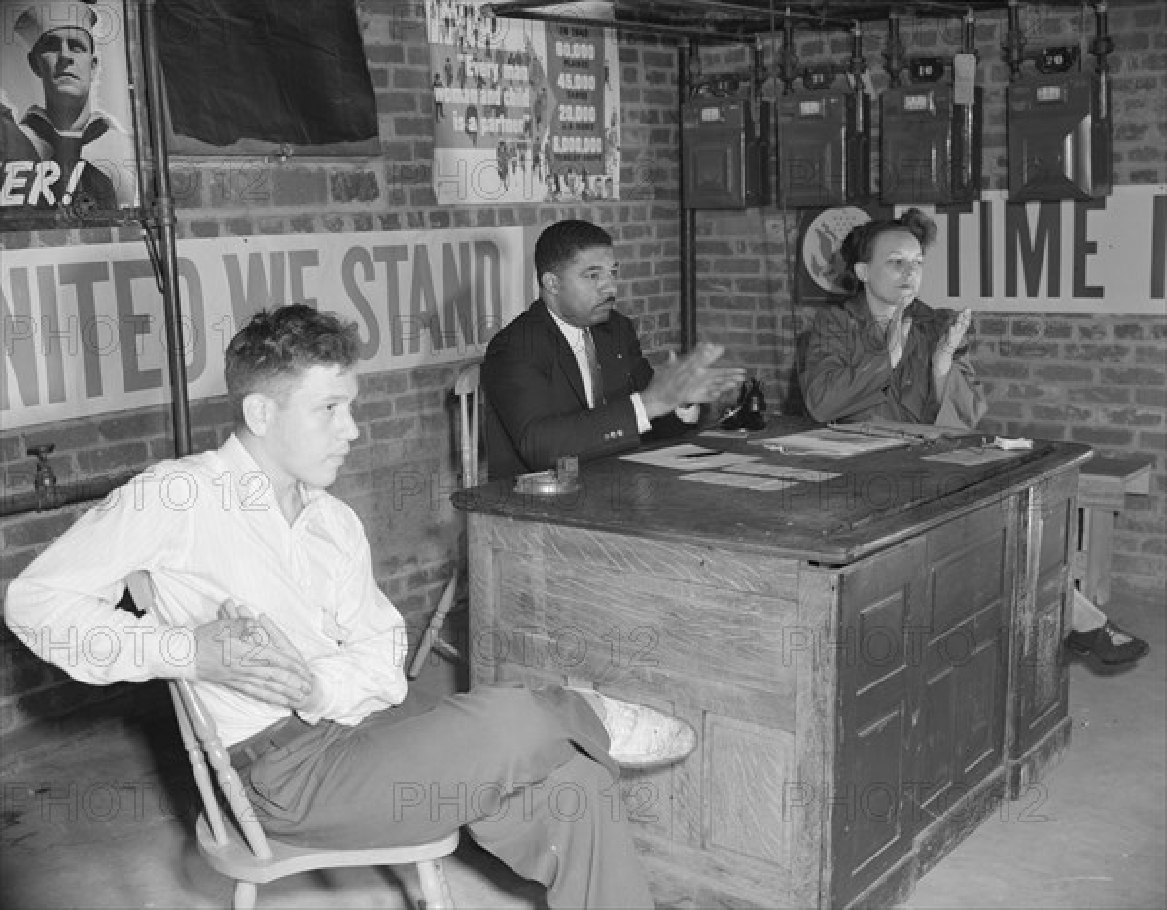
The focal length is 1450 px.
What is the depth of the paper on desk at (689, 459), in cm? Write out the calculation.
Endpoints: (619, 460), (759, 456)
Physical size ≈ 37.0 cm
Size in pixels = √((759 - 619)² + (460 - 456)²) = 140 px
Depth = focal length × physical size / size in pixels = 1450 × 37.0 / 140 = 383.2 cm
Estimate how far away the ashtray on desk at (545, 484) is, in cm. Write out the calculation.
Endpoints: (515, 483), (578, 484)
Physical size ≈ 15.0 cm
Size in pixels = √((578 - 515)² + (484 - 483)²) = 63 px
Depth = focal length × physical size / size in pixels = 1450 × 15.0 / 63 = 345.2 cm
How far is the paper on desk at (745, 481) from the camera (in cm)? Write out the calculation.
Endpoints: (685, 474), (790, 487)
Physical size ≈ 25.5 cm
Size in pixels = √((790 - 685)² + (487 - 474)²) = 106 px
Depth = focal length × physical size / size in pixels = 1450 × 25.5 / 106 = 348.8 cm
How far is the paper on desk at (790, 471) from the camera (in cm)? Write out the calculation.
Endpoints: (731, 466), (836, 478)
Physical size ≈ 26.4 cm
Size in pixels = √((836 - 731)² + (478 - 466)²) = 106 px
Depth = focal length × physical size / size in pixels = 1450 × 26.4 / 106 = 361.1 cm
